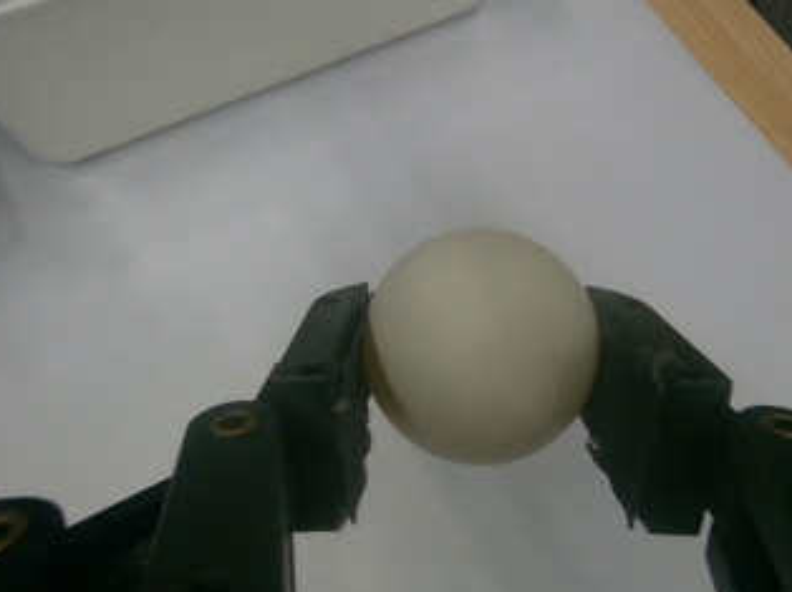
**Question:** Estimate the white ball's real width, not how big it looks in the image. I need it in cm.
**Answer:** 4

